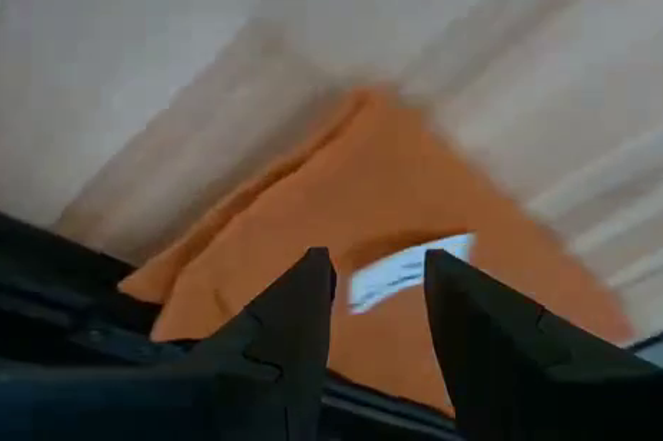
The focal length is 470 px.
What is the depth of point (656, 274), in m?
0.23
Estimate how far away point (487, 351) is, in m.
0.07
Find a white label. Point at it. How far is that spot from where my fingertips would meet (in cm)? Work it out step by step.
Where the fingertips would meet: pixel (375, 268), depth ≈ 11.0 cm
White label: pixel (394, 274), depth ≈ 18.4 cm
Forward = object depth - fingertip depth = 18.4 - 11.0 = 7.4 cm
Right of the fingertips ≈ 1.4 cm
Down from the fingertips ≈ 1.5 cm
Straight-line distance = √(forward² + right² + down²) = √(7.4² + 1.4² + 1.5²) = 7.7 cm
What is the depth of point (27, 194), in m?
0.15
